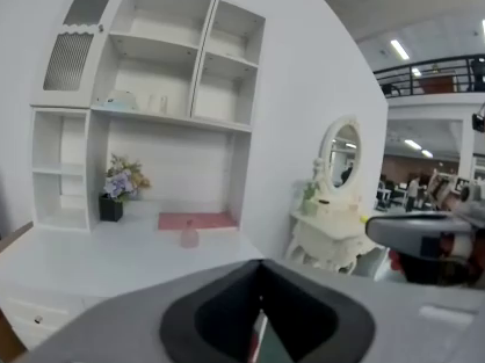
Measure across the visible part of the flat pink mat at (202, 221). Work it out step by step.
Actual size ≈ 40.5 cm
Edges: (159, 221), (233, 221)
Size in pixels = 233 - 159 = 74 px
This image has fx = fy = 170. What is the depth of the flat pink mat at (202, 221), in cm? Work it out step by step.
Distance from the camera = focal length * actual size / size in pixels = 170 * 40.5 / 74 = 93.0 cm
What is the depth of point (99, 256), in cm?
47.5
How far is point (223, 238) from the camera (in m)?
0.796
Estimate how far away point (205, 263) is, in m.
0.606
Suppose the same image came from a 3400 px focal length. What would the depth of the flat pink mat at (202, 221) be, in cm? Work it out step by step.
Distance from the camera = focal length * actual size / size in pixels = 3400 * 40.5 / 74 = 1860.8 cm
